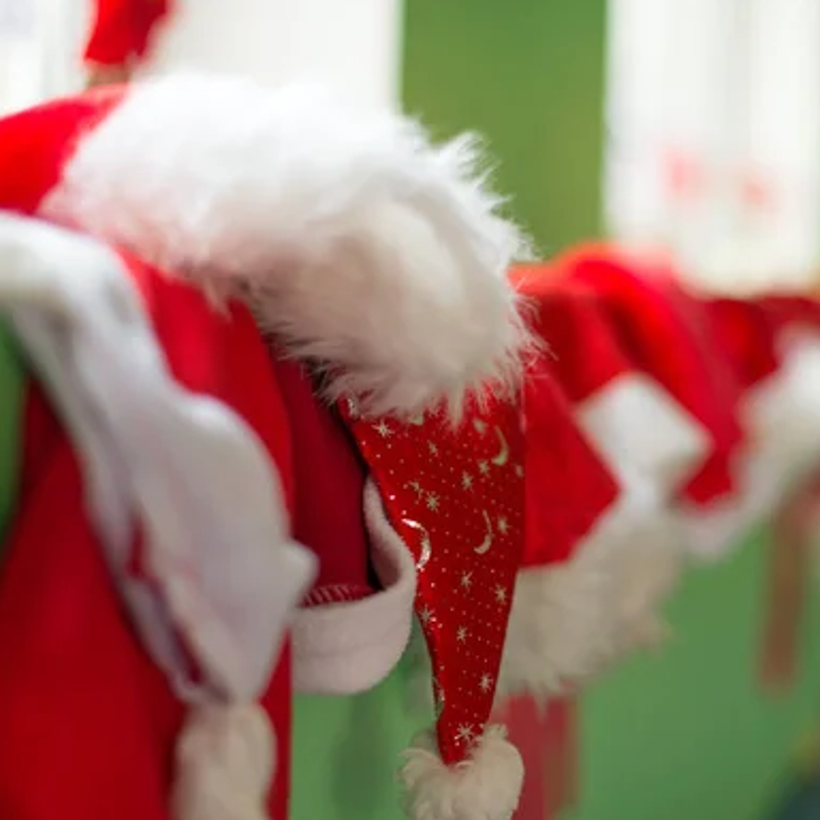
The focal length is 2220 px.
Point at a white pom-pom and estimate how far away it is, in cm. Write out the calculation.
Position in the image: (464, 789)
Opposite edges: (406, 797), (524, 778)
Apparent size = √((524 − 406)² + (797 − 778)²) = 120 px
Real size ≈ 5.9 cm
Depth = focal length × real size ÷ apparent size = 2220 × 5.9 ÷ 120 = 109.2 cm
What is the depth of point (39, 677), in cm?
90.9
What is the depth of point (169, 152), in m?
0.986
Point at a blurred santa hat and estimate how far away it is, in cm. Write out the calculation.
Position in the image: (579, 558)
Opposite edges: (549, 361), (584, 682)
Apparent size = √((584 − 549)² + (682 − 361)²) = 323 px
Real size ≈ 18.0 cm
Depth = focal length × real size ÷ apparent size = 2220 × 18.0 ÷ 323 = 123.7 cm
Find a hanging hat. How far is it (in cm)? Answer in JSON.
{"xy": [455, 596], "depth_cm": 109.5}
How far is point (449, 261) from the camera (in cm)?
102.7
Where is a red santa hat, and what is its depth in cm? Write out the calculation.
Position in the image: (620, 532)
Opposite edges: (586, 682), (598, 302)
Apparent size = √((598 − 586)² + (682 − 302)²) = 380 px
Real size ≈ 22.9 cm
Depth = focal length × real size ÷ apparent size = 2220 × 22.9 ÷ 380 = 133.8 cm
